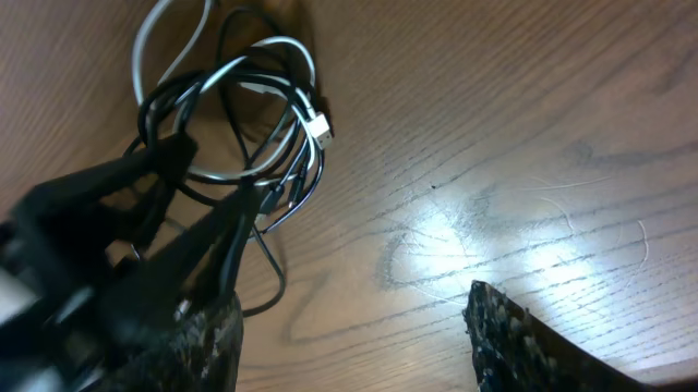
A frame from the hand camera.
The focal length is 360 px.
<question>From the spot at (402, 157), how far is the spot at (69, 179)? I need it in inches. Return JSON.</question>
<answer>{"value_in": 8}</answer>
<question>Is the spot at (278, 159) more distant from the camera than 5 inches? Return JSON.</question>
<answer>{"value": true}</answer>
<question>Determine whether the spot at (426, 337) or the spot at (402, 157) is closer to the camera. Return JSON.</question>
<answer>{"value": "spot at (402, 157)"}</answer>
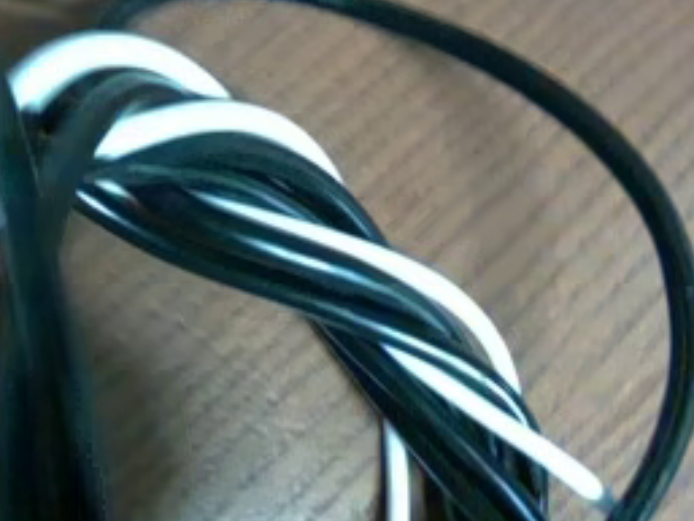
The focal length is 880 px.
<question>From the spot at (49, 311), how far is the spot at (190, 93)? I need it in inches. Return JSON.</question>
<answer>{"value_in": 2}</answer>
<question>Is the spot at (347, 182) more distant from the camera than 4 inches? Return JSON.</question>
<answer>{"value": true}</answer>
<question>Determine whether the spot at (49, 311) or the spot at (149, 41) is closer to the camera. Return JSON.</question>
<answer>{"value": "spot at (49, 311)"}</answer>
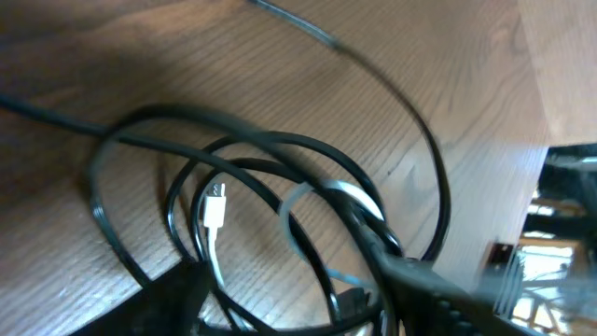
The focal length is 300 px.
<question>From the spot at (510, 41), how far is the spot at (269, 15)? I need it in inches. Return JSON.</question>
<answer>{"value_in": 19}</answer>
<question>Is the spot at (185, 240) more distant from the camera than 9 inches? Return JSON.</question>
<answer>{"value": false}</answer>
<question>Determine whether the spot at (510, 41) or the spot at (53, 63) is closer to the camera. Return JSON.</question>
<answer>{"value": "spot at (53, 63)"}</answer>
